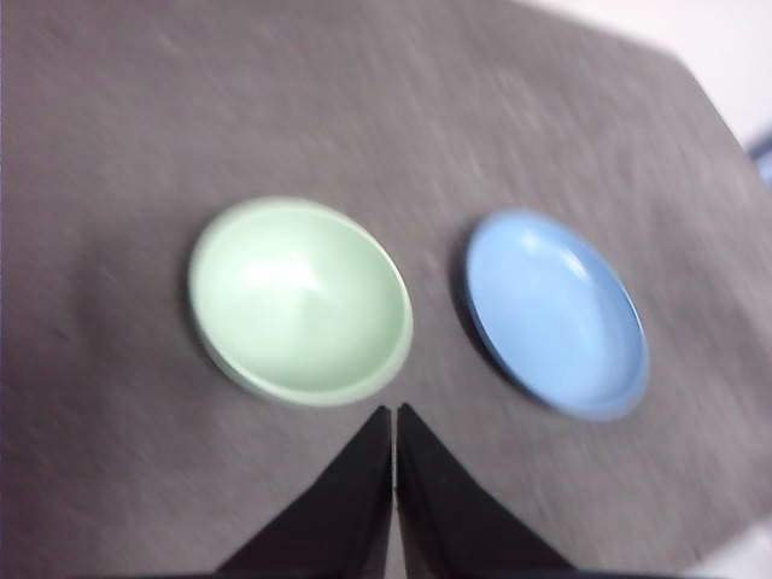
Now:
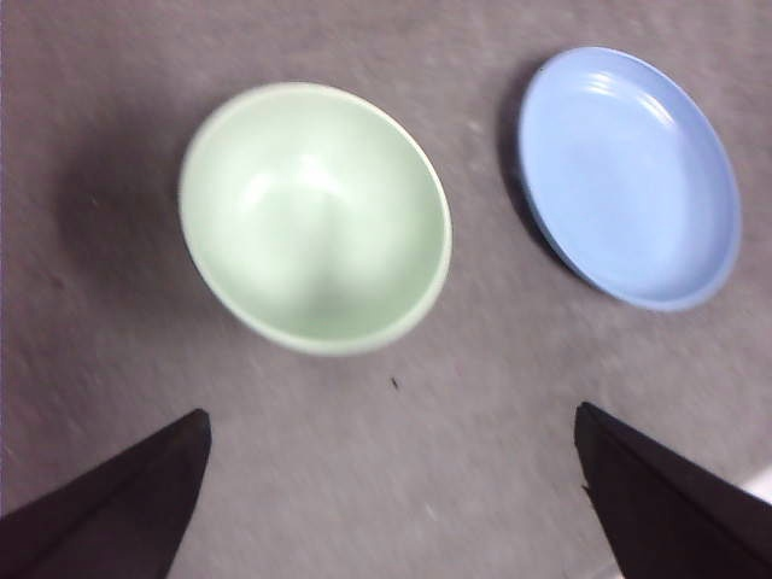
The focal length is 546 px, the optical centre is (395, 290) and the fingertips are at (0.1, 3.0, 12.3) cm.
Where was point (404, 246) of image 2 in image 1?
[370, 334]
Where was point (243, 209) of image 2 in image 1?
[239, 292]
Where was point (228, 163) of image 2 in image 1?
[235, 252]
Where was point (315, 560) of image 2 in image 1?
out of view
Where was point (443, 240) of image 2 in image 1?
[401, 334]
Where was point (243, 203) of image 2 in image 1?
[240, 287]
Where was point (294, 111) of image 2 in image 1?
[294, 224]
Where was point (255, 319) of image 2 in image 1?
[245, 370]
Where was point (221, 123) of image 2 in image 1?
[236, 225]
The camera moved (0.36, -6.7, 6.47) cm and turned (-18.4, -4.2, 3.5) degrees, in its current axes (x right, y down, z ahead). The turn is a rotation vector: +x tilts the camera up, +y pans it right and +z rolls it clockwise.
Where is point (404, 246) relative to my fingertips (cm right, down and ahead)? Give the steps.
Match in image 1: (370, 334)
Lens distortion: small
Corrected for the turn = (370, 334) rotated by (18.4, 4.2, -3.5) degrees = (408, 156)
Shift in y = 156 - 246 = -90 px
Pixels from centre = 156 - 290 = -134 px
Depth = (focal length * move down - pixels from centre * move ahead) / shift = (546 * (-6.7) - (-134) * 6.47) / (-90) = (-3658.2 - (-866.98)) / (-90) = -2791.22 / (-90) = 31.0 cm
Right of the camera = (x - centre x) * depth / focal length = (404 - 395) * 31.0 / 546 = 0.5 cm
Down from the camera = (y - centre y) * depth / focal length = (246 - 290) * 31.0 / 546 = -2.5 cm
Offset = (right, down, depth) - fingertips = (0.5, -2.5, 31.0) - (0.1, 3.0, 12.3) = (0.4, -5.5, 18.7) cm
If I closed now, would that point be between the fingertips? no
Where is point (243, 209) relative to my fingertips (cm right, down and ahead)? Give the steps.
Match in image 1: (239, 292)
Lens distortion: small
Corrected for the turn = (239, 292) rotated by (18.4, 4.2, -3.5) degrees = (270, 121)
Shift in y = 121 - 209 = -88 px
Pixels from centre = 121 - 290 = -169 px
Depth = (focal length * move down - pixels from centre * move ahead) / shift = (546 * (-6.7) - (-169) * 6.47) / (-88) = (-3658.2 - (-1093.43)) / (-88) = -2564.77 / (-88) = 29.1 cm
Right of the camera = (x - centre x) * depth / focal length = (243 - 395) * 29.1 / 546 = -8.1 cm
Down from the camera = (y - centre y) * depth / focal length = (209 - 290) * 29.1 / 546 = -4.3 cm
Offset = (right, down, depth) - fingertips = (-8.1, -4.3, 29.1) - (0.1, 3.0, 12.3) = (-8.2, -7.3, 16.8) cm
If I closed now, would that point be between the fingertips? no
